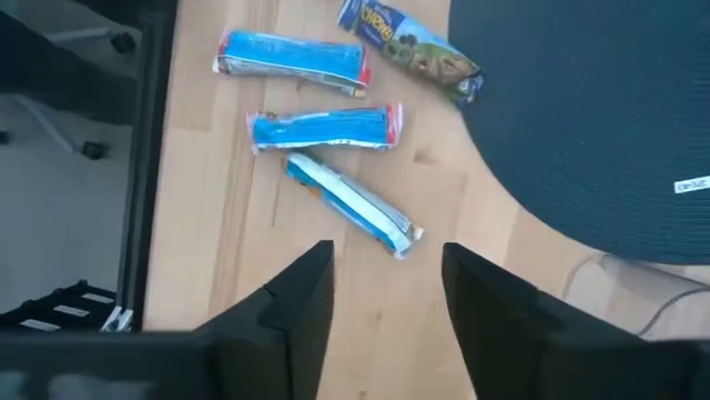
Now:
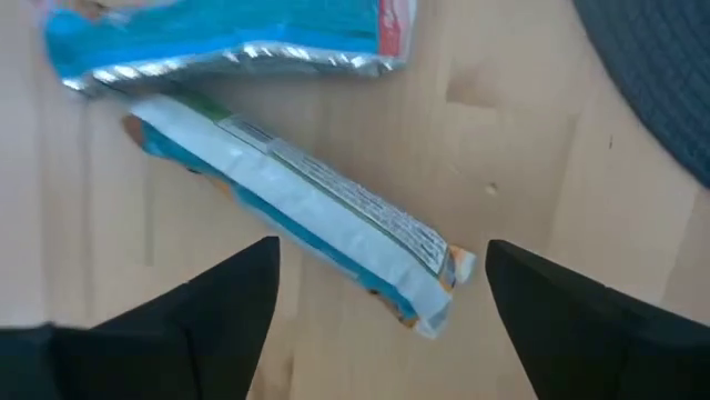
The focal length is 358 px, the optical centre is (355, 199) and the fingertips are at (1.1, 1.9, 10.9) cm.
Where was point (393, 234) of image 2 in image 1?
[388, 216]
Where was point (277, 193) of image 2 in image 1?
[342, 195]
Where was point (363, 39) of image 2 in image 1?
[380, 138]
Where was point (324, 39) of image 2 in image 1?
[365, 138]
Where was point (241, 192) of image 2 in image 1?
[327, 194]
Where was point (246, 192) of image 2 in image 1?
[330, 194]
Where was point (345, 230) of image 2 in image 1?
[369, 212]
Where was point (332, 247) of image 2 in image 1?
[363, 218]
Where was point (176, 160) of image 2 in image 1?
[299, 179]
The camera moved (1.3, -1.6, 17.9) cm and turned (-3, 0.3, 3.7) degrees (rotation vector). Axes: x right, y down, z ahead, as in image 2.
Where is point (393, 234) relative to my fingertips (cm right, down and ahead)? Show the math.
Match in image 1: (388, 216)
Lens distortion: small
Without the rotation = (388, 216) rotated by (3, -0.3, -3.7) degrees = (387, 195)
Disparity in y = 195 - 234 = -39 px
Pixels from centre = 195 - 199 = -4 px
Depth = (focal length * move down - pixels from centre * move ahead) / disparity = (358 * (-1.6) - (-4) * 17.9) / (-39) = (-572.8 - (-71.6)) / (-39) = -501.2 / (-39) = 12.9 cm
Right of the camera = (x - centre x) * depth / focal length = (393 - 355) * 12.9 / 358 = 1.4 cm
Down from the camera = (y - centre y) * depth / focal length = (234 - 199) * 12.9 / 358 = 1.3 cm
From the fingertips = (right, down, depth) - fingertips = (1.4, 1.3, 12.9) - (1.1, 1.9, 10.9) = (0.3, -0.6, 2.0) cm
If I closed now, would that point be between the fingertips? no
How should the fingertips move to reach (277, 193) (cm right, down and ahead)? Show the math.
Match in image 1: (342, 195)
Lens distortion: small
Without the rotation = (342, 195) rotated by (3, -0.3, -3.7) degrees = (339, 177)
Disparity in x = 339 - 277 = 62 px
Pixels from centre = 339 - 355 = -16 px
Depth = (focal length * move right - pixels from centre * move ahead) / disparity = (358 * 1.3 - (-16) * 17.9) / 62 = (465.4 - (-286.4)) / 62 = 751.8 / 62 = 12.1 cm
Right of the camera = (x - centre x) * depth / focal length = (277 - 355) * 12.1 / 358 = -2.6 cm
Down from the camera = (y - centre y) * depth / focal length = (193 - 199) * 12.1 / 358 = -0.2 cm
From the fingertips = (right, down, depth) - fingertips = (-2.6, -0.2, 12.1) - (1.1, 1.9, 10.9) = (-3.7, -2.1, 1.2) cm
If I closed now, would that point be between the fingertips? no
